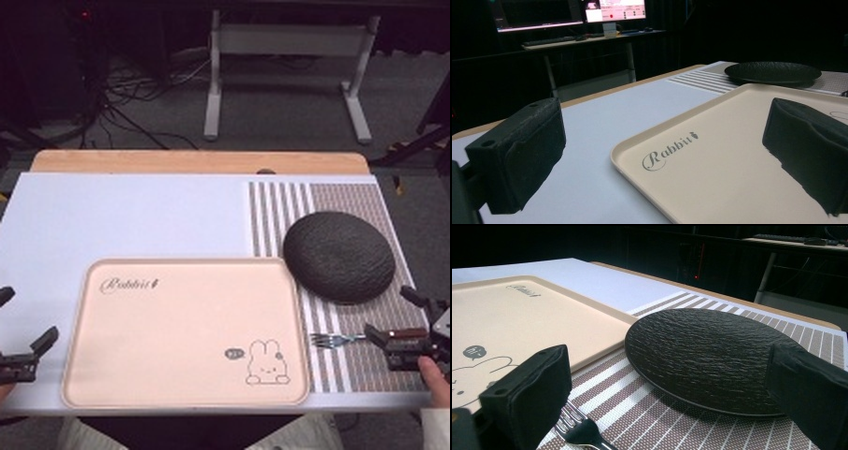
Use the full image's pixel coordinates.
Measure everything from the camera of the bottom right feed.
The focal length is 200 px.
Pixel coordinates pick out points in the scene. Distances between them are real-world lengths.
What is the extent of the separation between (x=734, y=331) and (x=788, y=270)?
1.52m

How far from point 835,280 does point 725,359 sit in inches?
62.00

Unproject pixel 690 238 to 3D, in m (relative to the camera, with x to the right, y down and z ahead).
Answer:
(0.247, -0.600, 1.221)

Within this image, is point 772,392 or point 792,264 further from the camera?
point 792,264

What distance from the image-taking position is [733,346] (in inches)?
10.08

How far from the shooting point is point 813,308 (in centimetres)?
131.7

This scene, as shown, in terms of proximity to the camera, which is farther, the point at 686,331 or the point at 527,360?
the point at 686,331

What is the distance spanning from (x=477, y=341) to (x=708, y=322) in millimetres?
304

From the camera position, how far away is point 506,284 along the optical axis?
0.44 meters

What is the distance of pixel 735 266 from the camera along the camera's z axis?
5.144 feet

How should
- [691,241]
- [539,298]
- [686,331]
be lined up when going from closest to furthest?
[686,331], [539,298], [691,241]

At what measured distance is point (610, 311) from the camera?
332 millimetres

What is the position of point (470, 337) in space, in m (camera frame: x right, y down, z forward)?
(-0.224, 0.000, 0.252)

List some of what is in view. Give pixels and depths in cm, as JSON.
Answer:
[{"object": "fork", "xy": [578, 427], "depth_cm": 15.5}]

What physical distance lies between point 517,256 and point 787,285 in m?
1.66

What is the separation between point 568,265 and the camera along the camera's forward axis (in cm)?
63.9

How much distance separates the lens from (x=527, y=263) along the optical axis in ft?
2.07

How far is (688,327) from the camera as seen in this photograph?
29.1 cm
